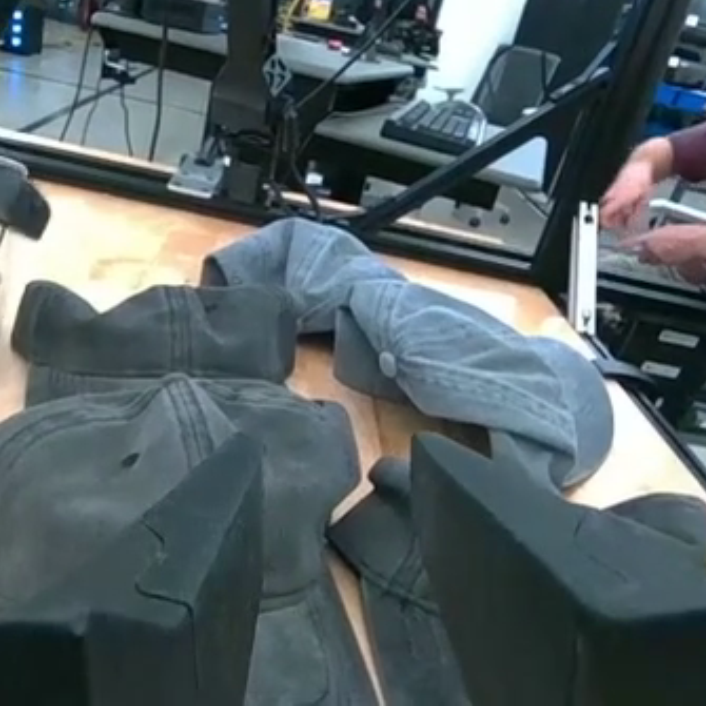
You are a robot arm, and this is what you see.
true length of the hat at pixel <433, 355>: 0.214 m
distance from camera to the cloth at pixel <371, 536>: 0.315 m
